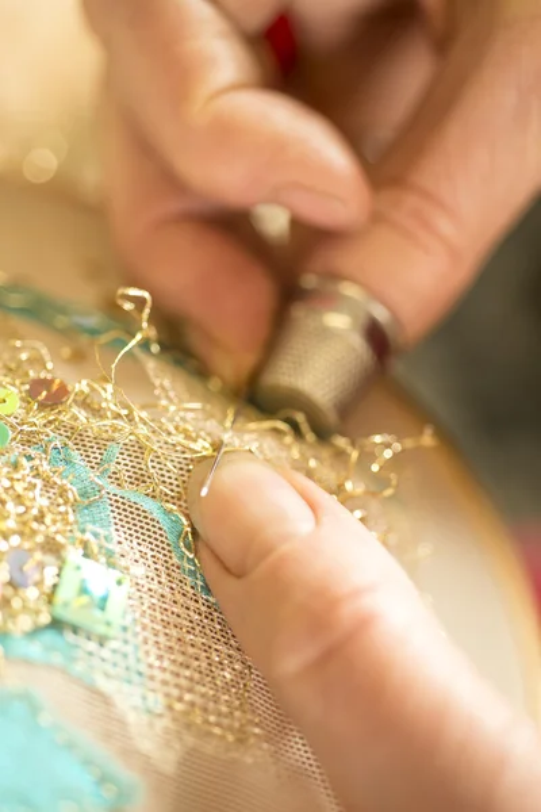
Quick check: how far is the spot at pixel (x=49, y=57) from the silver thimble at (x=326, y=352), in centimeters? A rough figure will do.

approx. 11 cm

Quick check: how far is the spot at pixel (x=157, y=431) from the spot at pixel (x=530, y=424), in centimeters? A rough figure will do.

approx. 14 cm

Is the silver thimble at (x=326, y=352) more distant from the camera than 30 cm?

no

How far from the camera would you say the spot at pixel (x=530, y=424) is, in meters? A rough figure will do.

approx. 0.30 m

